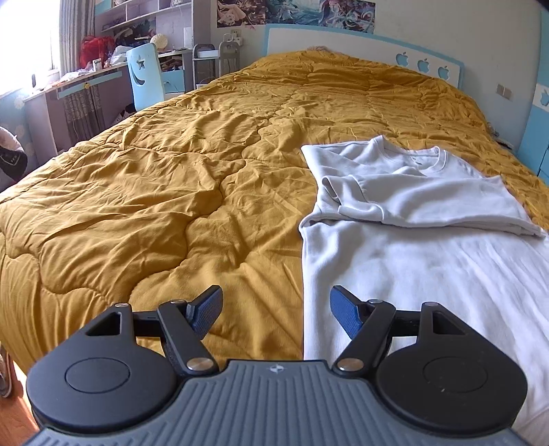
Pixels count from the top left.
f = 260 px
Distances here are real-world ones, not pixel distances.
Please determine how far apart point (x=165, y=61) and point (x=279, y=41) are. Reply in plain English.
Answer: Between point (x=165, y=61) and point (x=279, y=41), the distance is 877 millimetres.
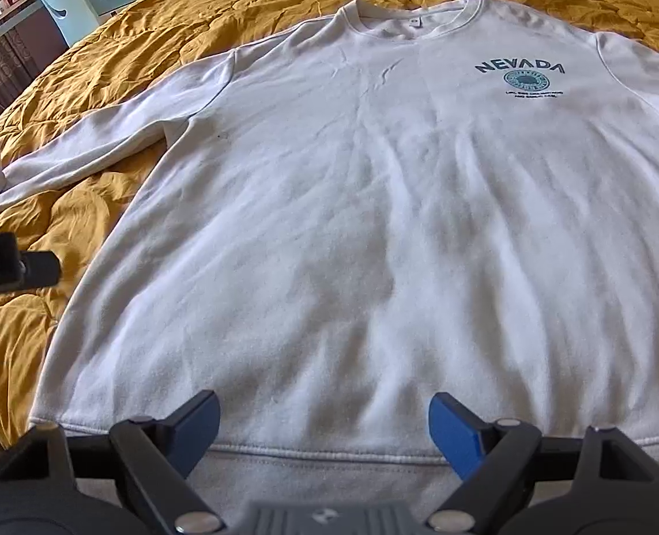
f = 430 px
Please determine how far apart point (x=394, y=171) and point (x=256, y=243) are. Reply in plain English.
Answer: Between point (x=394, y=171) and point (x=256, y=243), the distance is 112 millimetres.
